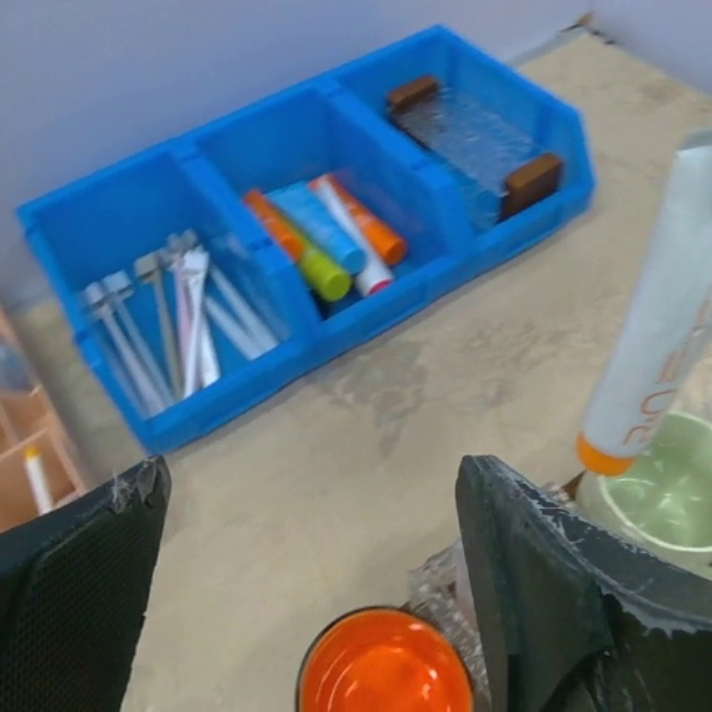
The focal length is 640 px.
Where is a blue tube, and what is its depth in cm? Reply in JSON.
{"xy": [295, 199], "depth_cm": 62.6}
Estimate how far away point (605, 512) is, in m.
0.356
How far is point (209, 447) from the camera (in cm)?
52.2
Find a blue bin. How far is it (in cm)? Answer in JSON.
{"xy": [316, 129], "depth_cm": 63.5}
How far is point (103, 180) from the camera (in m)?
0.553
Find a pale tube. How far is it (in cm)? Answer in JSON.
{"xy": [705, 251], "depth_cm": 19.8}
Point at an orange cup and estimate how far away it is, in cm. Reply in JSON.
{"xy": [383, 666], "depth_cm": 38.3}
